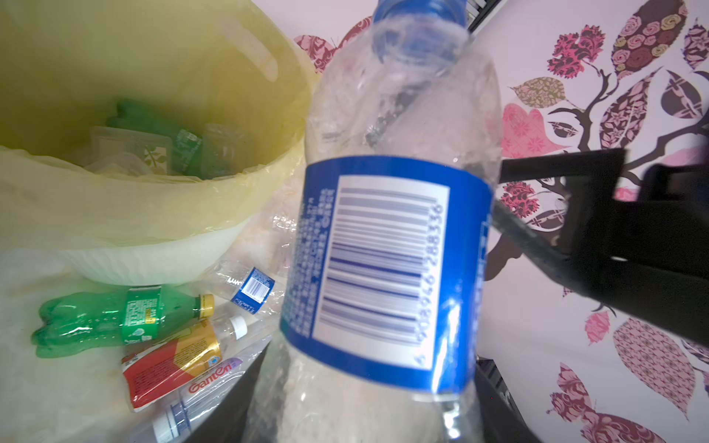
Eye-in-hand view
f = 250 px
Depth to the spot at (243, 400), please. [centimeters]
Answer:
The camera is 6.4 centimeters from the spot at (243, 400).
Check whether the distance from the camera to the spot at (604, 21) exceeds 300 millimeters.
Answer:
yes
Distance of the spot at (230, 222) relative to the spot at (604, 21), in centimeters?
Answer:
roughly 68.7 centimeters
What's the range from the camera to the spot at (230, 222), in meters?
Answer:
About 0.198 meters from the camera.
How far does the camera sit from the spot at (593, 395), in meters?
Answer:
0.536 meters.
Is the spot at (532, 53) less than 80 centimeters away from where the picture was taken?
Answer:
yes
